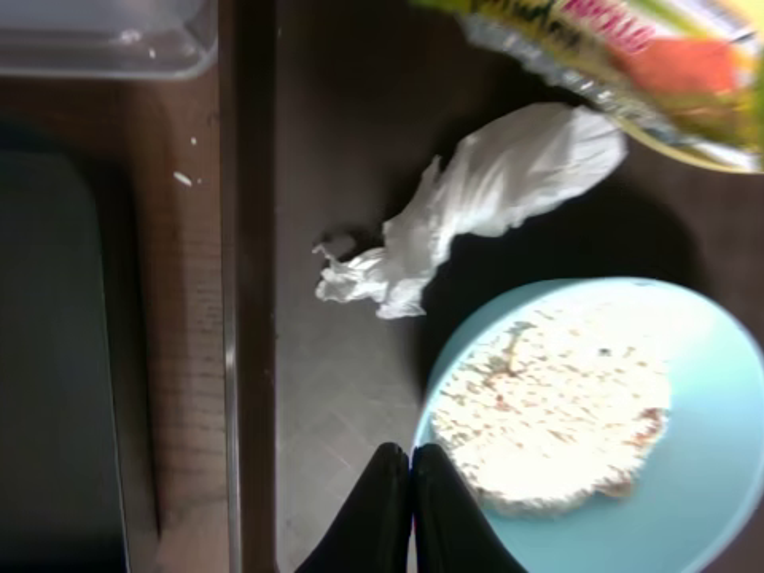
Question: If the photo is cropped starting at the upper edge, would the snack wrapper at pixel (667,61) be removed before the rice?
Answer: yes

Question: In top-left-origin pixel coordinates, would checking whether the y of the snack wrapper exceeds the y of the rice return true?
Answer: no

Question: Numbering the items starting from the image's right edge, which gets number 1, the snack wrapper or the rice?
Answer: the snack wrapper

Question: Sweeping right in the camera image, does the gripper travel away from or toward the rice?
Answer: toward

Question: Does the left half of the photo contain more or less of the snack wrapper than the right half?
Answer: less

